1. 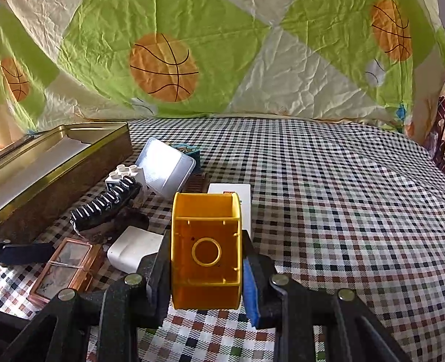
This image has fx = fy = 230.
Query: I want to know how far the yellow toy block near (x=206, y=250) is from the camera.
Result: 9.9 cm.
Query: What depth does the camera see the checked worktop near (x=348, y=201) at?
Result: 23.1 cm.
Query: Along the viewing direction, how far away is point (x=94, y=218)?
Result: 15.7 cm.
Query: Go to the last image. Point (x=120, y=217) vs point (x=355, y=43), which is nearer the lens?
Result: Point (x=120, y=217).
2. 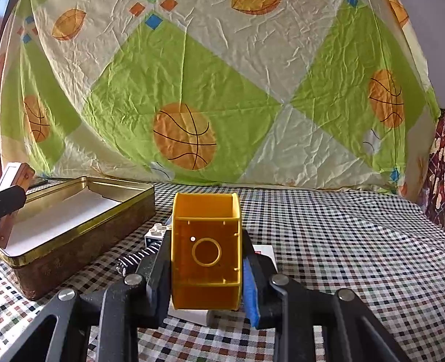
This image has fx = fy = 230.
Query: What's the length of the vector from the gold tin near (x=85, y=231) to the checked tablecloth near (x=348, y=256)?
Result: 33.6 cm.
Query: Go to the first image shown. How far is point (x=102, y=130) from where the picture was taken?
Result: 36.2 cm.
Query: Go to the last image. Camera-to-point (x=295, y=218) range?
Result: 39.1 cm.
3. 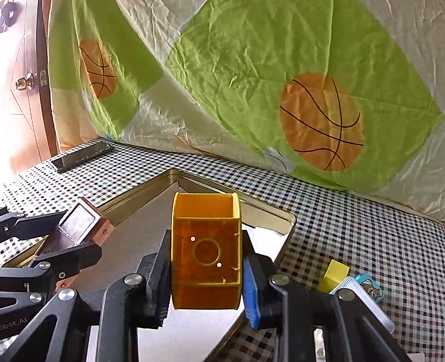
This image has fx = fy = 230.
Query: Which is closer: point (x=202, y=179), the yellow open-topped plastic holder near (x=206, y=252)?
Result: The yellow open-topped plastic holder near (x=206, y=252).
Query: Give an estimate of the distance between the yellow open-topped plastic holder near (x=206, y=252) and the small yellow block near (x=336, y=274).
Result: 18.1 cm.
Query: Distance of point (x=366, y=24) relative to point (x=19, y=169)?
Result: 139.7 cm.
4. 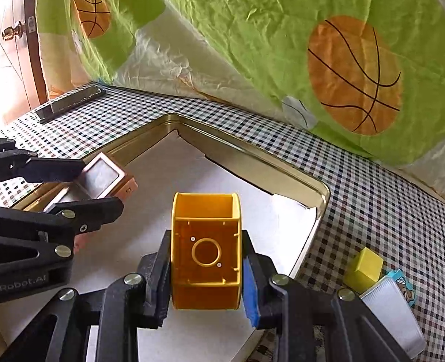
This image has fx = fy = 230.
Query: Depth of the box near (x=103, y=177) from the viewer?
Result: 14.3 cm.
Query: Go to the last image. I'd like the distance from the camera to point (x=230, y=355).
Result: 11.8 cm.
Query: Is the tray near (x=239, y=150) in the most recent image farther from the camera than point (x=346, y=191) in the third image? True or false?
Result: False.
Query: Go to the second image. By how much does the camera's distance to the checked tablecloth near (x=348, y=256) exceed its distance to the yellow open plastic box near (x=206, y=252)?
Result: 16.2 cm.
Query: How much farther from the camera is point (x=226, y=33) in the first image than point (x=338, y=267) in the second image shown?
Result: 14.4 cm.
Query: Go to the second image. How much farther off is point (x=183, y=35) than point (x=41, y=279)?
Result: 30.4 cm.
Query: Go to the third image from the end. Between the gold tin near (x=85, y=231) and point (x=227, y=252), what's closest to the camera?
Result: Point (x=227, y=252).
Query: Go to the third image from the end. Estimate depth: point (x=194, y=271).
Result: 9.6 cm.
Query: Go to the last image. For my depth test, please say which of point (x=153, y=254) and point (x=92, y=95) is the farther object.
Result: Point (x=92, y=95).
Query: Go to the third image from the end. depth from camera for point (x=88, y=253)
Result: 22.6 cm.
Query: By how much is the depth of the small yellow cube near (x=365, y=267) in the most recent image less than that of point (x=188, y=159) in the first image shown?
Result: 7.8 cm.
